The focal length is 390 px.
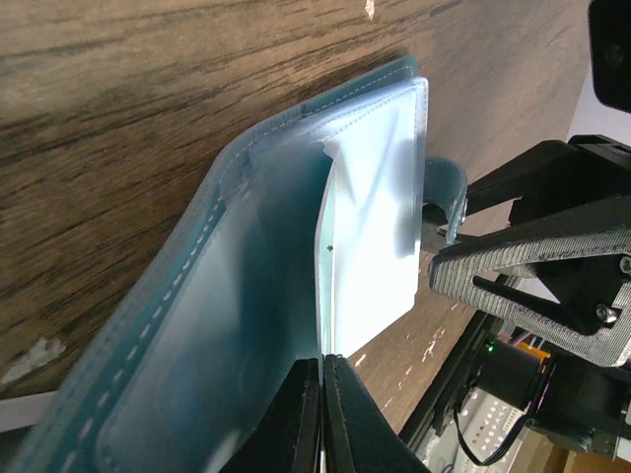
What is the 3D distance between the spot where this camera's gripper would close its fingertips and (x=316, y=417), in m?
0.029

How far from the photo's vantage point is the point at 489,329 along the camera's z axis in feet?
1.489

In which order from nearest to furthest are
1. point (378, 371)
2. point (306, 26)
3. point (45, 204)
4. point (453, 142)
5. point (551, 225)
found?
point (45, 204), point (306, 26), point (551, 225), point (453, 142), point (378, 371)

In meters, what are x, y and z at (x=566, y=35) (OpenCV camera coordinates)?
(0.202, -0.167, 0.312)

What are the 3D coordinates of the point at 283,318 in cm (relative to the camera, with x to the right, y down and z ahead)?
(-1.0, 2.3, 11.2)

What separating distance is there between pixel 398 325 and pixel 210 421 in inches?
5.73

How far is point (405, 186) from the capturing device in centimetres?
13.7

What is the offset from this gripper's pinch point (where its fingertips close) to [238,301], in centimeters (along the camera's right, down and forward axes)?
(-2.1, -1.9, 0.1)

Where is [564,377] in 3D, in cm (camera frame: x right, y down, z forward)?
(24.8, 14.0, 38.6)

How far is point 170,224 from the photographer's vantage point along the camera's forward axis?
0.082 metres

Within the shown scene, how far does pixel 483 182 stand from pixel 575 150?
4.0cm

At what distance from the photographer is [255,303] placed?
3.99 inches

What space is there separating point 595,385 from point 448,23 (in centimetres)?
38.1

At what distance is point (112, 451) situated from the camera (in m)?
0.078

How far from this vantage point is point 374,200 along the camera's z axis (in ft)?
0.414

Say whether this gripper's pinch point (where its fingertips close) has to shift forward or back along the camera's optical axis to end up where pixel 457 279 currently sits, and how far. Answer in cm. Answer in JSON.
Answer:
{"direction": "forward", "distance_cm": 4.8}

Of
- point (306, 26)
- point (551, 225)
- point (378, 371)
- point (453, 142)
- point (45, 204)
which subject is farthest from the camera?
point (378, 371)

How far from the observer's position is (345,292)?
0.133 meters

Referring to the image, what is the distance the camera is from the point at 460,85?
0.178m

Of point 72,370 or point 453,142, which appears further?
point 453,142

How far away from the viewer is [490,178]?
0.547 ft

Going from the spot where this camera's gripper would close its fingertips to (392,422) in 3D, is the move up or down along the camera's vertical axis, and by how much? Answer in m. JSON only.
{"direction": "down", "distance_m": 0.101}

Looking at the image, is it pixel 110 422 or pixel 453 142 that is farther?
pixel 453 142

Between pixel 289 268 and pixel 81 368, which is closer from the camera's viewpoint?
pixel 81 368

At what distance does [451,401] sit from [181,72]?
418 mm

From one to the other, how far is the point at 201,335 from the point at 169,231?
2.6 cm
